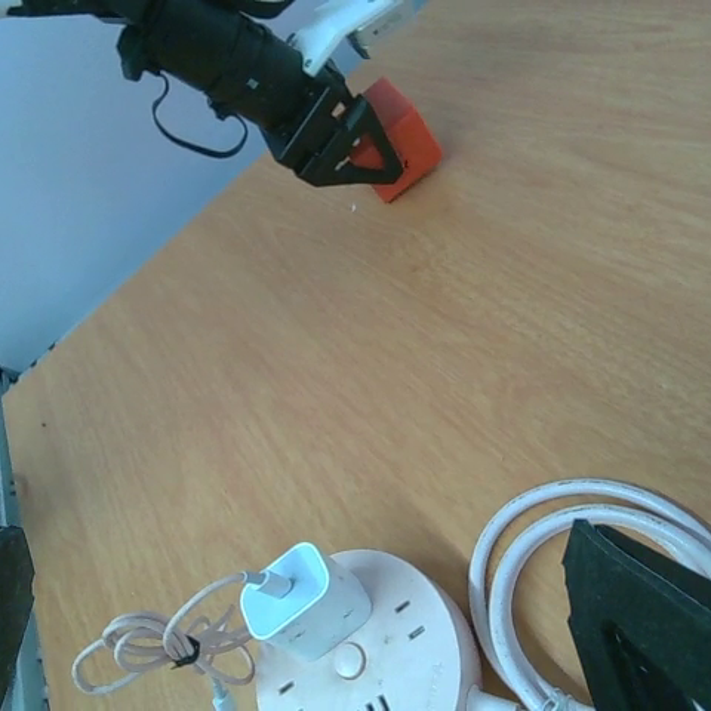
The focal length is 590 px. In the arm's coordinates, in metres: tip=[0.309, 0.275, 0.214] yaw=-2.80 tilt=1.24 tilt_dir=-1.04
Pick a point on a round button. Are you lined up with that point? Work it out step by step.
Round button: pixel (350, 658)
Spot straight below the gripper: below the picture
Offset right in the picture ≈ -0.069 m
Offset up in the picture ≈ 0.034 m
Picture right, in the arm's axes = (cos(yaw), sin(yaw)) = (cos(-2.80), sin(-2.80)) = (-0.942, -0.335)
Picture up, in the arm's axes = (-sin(yaw), cos(yaw)) = (0.335, -0.942)
Move = offset right * picture right + offset up * picture up = -0.069 * (-0.942, -0.335) + 0.034 * (0.335, -0.942) = (0.076, -0.009) m
Goal = tip + move = (0.309, 0.275) + (0.076, -0.009) = (0.385, 0.266) m
Distance to move = sqrt(0.076^2 + (-0.009)^2) = 0.077 m
Lined up (within 0.02 m)? 0.077 >= 0.02, so no
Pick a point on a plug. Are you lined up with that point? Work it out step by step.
Plug: pixel (323, 606)
Spot straight below the gripper: below the picture
Offset right in the picture ≈ -0.065 m
Offset up in the picture ≈ 0.045 m
Picture right, in the arm's axes = (cos(yaw), sin(yaw)) = (cos(-2.80), sin(-2.80)) = (-0.942, -0.335)
Picture up, in the arm's axes = (-sin(yaw), cos(yaw)) = (0.335, -0.942)
Move = offset right * picture right + offset up * picture up = -0.065 * (-0.942, -0.335) + 0.045 * (0.335, -0.942) = (0.076, -0.021) m
Goal = tip + move = (0.309, 0.275) + (0.076, -0.021) = (0.385, 0.254) m
Distance to move = sqrt(0.076^2 + (-0.021)^2) = 0.079 m
Lined up (within 0.02 m)? 0.079 >= 0.02, so no
